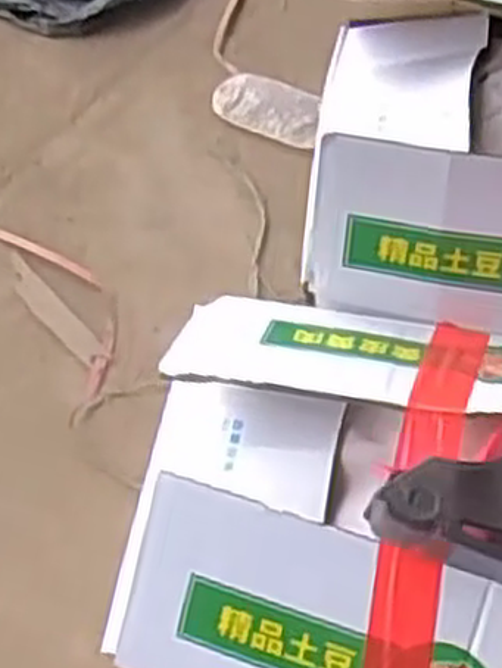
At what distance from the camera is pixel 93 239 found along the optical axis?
1.246m

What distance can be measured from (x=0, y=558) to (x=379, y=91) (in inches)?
23.34

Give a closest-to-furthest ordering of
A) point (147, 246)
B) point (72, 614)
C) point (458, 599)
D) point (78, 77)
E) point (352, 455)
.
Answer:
1. point (458, 599)
2. point (352, 455)
3. point (72, 614)
4. point (147, 246)
5. point (78, 77)

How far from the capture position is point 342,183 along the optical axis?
0.770m

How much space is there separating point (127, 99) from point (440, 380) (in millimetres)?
740

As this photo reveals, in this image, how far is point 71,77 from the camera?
1348 millimetres

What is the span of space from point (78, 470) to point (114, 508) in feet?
0.187

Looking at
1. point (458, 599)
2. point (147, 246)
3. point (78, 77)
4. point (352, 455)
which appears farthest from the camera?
point (78, 77)

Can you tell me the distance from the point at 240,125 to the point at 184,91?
0.088 metres

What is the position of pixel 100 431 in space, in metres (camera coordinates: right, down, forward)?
(-0.159, 0.104, 1.129)

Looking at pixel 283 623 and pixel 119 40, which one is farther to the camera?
pixel 119 40

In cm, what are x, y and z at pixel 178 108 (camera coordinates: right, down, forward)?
(-8.8, -27.7, 131.2)

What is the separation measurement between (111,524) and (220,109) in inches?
20.99

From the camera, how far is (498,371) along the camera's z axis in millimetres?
741

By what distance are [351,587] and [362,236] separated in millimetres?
264

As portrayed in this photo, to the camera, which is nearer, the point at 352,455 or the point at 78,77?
the point at 352,455

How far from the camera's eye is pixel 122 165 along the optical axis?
1285 millimetres

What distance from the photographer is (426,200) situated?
76.4cm

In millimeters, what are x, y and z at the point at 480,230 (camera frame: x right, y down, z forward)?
(165, -74, 767)

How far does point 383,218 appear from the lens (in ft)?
2.560

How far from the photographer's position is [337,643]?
0.671 m

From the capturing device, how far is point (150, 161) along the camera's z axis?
50.29 inches

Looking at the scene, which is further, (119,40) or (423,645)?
(119,40)
